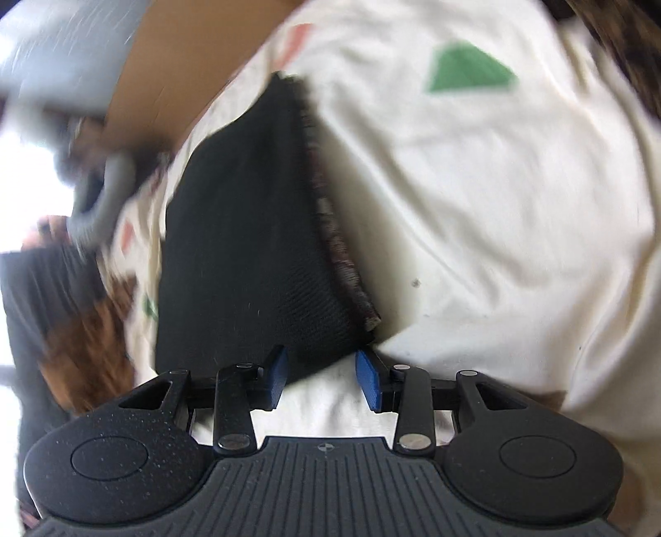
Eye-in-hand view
From the viewpoint of this photo, the garment near column 247, row 231 is 213 mm away.
From the viewpoint of this photo, the spot at column 134, row 277 is 581 mm away.
From the viewpoint of this photo, the spot at column 301, row 416 is 187 mm away.
From the viewpoint of this photo, the spot at column 436, row 279 is 139 mm away.
From the viewpoint of this photo, the spot at column 267, row 75 is 318 mm away.
